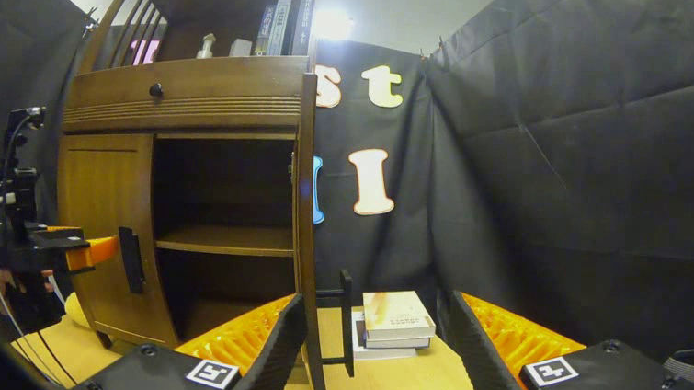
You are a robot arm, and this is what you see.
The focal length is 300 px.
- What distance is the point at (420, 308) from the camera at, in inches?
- 25.1 in
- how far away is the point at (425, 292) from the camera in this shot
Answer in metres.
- 1.115 m
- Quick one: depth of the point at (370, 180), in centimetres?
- 125.4 cm
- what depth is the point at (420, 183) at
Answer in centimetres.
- 128.2 cm
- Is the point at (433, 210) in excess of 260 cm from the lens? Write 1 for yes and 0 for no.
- 0
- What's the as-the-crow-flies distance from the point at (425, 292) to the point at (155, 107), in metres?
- 1.138 m
